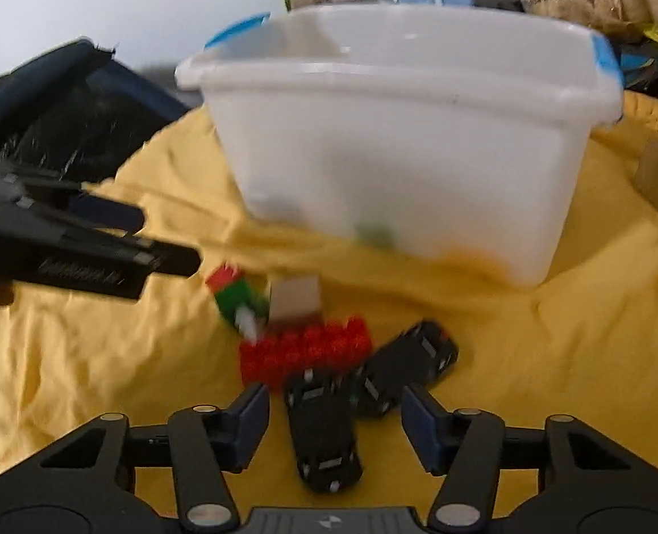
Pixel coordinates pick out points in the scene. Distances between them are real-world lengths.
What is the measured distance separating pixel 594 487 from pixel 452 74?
172mm

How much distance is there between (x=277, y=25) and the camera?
1.087 feet

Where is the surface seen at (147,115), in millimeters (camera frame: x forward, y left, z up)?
(927, 444, 377)

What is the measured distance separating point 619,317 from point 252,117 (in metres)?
0.26

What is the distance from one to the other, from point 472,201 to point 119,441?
0.688ft

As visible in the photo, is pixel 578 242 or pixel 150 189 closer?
pixel 578 242

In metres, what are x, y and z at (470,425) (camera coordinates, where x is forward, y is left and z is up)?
(0.086, -0.032, -0.035)

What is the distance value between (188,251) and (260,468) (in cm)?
11.9

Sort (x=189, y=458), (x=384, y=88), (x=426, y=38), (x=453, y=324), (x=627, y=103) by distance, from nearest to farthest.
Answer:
(x=189, y=458) → (x=384, y=88) → (x=453, y=324) → (x=426, y=38) → (x=627, y=103)

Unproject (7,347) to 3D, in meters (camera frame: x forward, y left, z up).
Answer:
(0.265, 0.260, -0.060)

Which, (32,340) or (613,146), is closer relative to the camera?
(32,340)

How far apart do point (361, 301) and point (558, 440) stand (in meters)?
0.19

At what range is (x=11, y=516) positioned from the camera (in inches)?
1.67

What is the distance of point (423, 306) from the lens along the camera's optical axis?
0.806ft

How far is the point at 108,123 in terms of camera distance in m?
0.90

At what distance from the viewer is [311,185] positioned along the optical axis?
0.28 m

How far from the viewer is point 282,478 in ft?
0.61

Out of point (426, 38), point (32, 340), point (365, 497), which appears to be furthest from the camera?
point (426, 38)

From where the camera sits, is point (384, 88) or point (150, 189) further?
point (150, 189)

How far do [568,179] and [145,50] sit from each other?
1.13 meters

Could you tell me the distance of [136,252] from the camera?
0.551ft

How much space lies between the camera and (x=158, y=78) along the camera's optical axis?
1025 mm

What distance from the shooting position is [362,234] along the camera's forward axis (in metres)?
0.29
